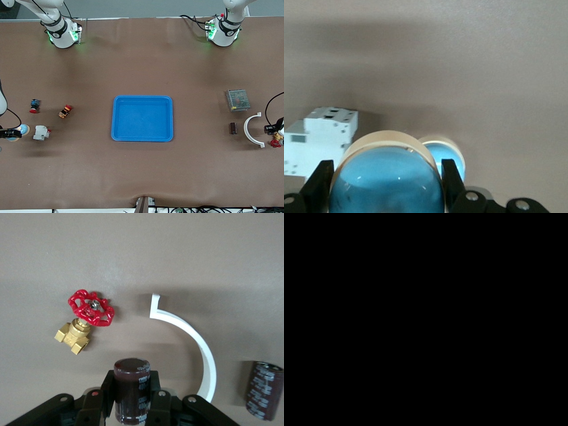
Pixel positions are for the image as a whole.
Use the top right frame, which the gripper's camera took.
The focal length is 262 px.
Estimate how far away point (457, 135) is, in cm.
27.6
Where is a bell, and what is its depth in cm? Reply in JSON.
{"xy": [386, 185], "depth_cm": 11.9}
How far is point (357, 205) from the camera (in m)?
0.12
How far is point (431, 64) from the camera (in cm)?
26.3
